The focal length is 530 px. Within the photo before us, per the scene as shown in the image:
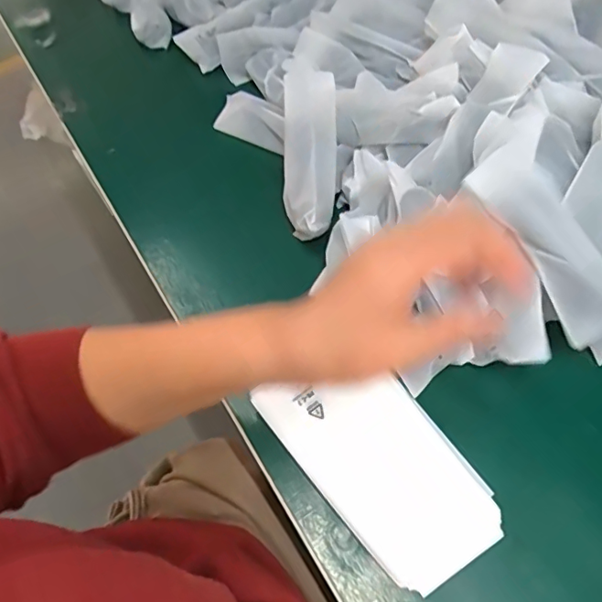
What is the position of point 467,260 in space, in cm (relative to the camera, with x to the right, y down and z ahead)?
(7.8, -1.9, 24.7)

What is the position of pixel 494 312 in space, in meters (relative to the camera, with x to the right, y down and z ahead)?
(0.142, 0.008, 0.389)

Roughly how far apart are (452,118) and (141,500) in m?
0.421

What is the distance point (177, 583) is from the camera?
23.9 centimetres

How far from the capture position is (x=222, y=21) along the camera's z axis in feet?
1.917

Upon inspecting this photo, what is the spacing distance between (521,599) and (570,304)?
0.204 metres

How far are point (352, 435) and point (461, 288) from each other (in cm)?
17.9

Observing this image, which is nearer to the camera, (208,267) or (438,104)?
(438,104)

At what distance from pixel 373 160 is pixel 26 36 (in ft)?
1.542

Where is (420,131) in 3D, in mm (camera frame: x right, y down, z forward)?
(100, -142, 444)

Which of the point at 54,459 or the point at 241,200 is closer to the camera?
the point at 54,459

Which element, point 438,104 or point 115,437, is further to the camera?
point 438,104

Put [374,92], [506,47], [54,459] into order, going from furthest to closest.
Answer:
[374,92], [506,47], [54,459]

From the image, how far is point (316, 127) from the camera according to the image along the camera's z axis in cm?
46.7

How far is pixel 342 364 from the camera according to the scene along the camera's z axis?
0.262 m

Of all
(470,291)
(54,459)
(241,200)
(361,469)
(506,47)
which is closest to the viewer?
(470,291)

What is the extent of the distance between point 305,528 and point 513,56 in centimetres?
39.9

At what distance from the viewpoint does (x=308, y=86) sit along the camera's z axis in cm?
47.5

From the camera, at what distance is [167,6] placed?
618mm

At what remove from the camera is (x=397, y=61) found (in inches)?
20.42

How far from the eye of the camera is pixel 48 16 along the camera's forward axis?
0.663 metres

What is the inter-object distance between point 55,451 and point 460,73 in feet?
1.431

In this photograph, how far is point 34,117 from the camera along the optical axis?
3.846 feet
